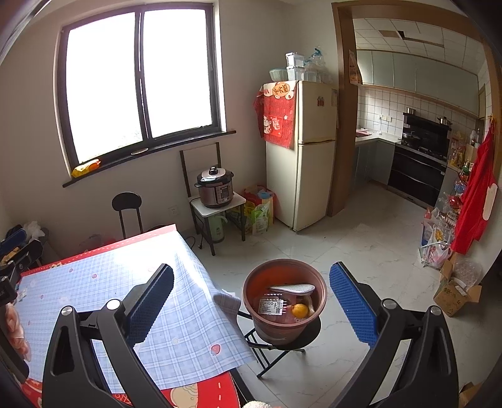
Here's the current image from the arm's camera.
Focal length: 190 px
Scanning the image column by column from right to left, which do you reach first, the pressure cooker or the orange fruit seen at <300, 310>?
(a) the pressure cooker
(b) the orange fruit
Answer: b
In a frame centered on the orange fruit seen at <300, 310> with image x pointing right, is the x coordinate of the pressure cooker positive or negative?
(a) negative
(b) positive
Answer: a
